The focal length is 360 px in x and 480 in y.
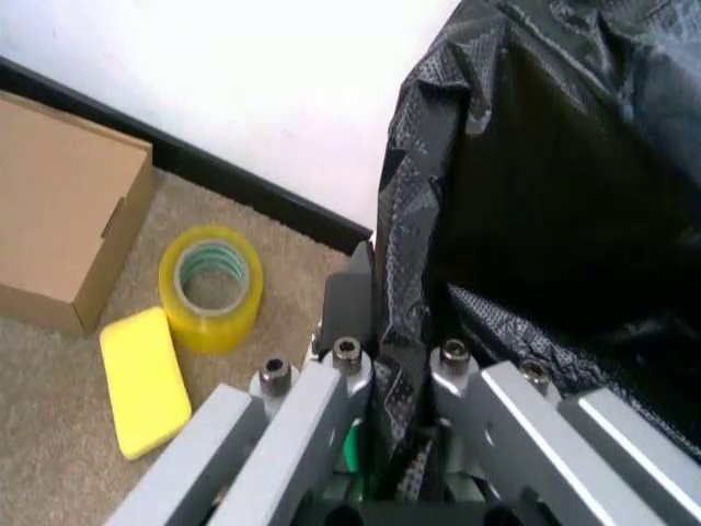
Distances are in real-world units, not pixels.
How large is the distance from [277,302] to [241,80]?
0.219 metres

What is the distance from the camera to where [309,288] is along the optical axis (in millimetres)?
519

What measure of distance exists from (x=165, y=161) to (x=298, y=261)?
0.224 meters

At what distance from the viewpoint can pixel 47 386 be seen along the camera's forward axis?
14.44 inches

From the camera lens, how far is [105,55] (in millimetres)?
440

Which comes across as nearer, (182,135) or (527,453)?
(527,453)

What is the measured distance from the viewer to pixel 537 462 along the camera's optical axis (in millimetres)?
68

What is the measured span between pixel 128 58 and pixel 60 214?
16.4 centimetres

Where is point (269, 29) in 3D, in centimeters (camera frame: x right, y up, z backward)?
(-8.7, 19.3, -38.7)

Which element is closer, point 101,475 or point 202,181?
point 101,475

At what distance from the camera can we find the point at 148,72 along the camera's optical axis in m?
0.445

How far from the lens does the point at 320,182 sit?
1.660ft

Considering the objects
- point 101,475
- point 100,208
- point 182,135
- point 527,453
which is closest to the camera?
point 527,453

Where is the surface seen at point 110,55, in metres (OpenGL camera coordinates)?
(-0.300, 0.197, -0.441)

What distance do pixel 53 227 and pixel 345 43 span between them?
1.155 ft

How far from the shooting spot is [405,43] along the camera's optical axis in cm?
37.0

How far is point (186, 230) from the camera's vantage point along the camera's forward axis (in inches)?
19.62

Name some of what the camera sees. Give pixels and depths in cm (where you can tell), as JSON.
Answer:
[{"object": "yellow tape roll", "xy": [210, 287], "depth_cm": 46.8}, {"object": "garbage bag", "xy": [548, 197]}, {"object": "yellow sponge", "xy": [144, 378], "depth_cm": 37.3}]
